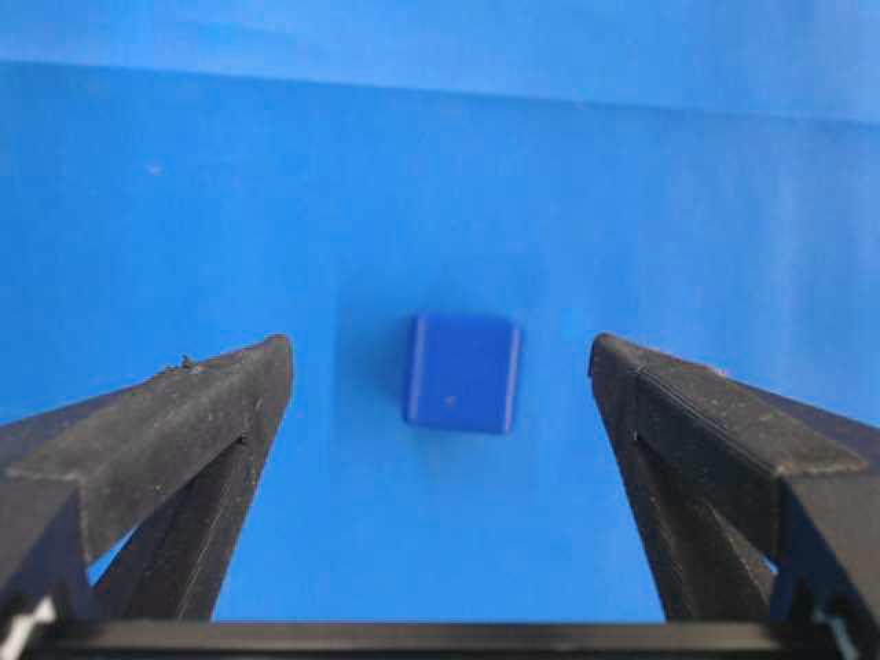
Query: How far should the jaws open to grab the blue block?
Options: 4.0 centimetres | 2.2 centimetres | 7.3 centimetres
Result: 4.0 centimetres
